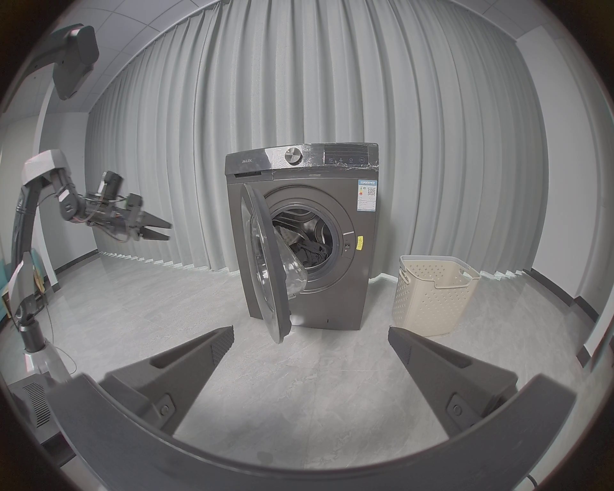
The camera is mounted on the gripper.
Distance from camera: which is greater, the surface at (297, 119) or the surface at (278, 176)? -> The surface at (297, 119).
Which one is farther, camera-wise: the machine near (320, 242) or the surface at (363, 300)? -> The machine near (320, 242).
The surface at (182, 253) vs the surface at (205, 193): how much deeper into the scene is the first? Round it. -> 24 cm.
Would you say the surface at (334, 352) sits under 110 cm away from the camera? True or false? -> True.
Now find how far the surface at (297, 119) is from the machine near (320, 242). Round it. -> 84 cm.
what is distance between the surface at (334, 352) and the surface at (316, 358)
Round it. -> 9 cm.
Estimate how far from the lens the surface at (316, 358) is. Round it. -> 65 cm.
